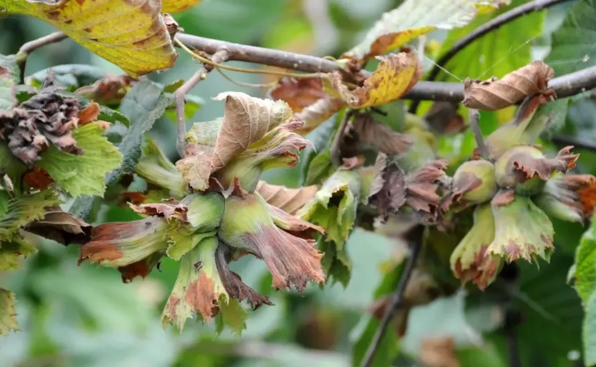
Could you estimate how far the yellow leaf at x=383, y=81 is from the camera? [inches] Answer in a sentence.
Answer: Seen from the camera, the yellow leaf at x=383, y=81 lies at a depth of 17.0 in.
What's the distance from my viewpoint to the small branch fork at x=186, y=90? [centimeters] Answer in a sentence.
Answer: The small branch fork at x=186, y=90 sits 41.7 cm from the camera.
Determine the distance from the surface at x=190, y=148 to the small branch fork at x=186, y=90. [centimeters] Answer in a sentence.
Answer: Measured in 3D, the distance from the surface at x=190, y=148 to the small branch fork at x=186, y=90 is 3.2 cm.
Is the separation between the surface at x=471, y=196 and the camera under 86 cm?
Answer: yes
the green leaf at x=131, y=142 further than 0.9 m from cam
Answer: no
